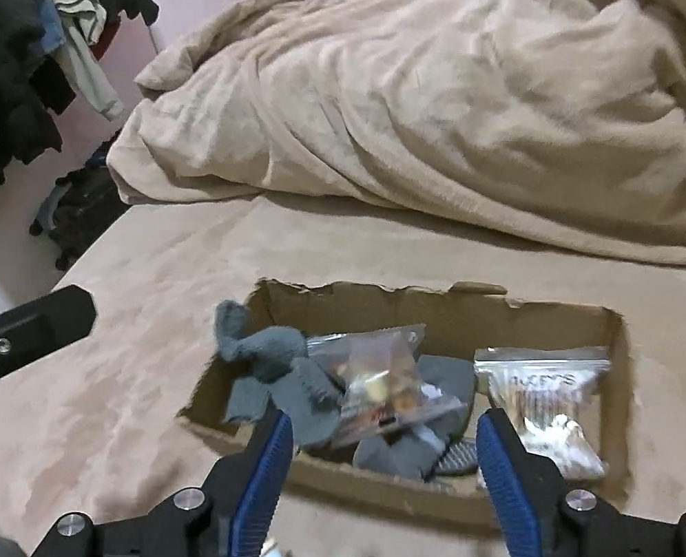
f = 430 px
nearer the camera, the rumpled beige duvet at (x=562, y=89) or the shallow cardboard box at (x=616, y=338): The shallow cardboard box
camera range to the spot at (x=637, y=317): 28 centimeters
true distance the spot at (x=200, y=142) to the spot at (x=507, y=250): 42 centimeters
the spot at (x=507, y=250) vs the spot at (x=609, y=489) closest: The spot at (x=609, y=489)
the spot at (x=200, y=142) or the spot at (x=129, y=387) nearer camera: The spot at (x=129, y=387)
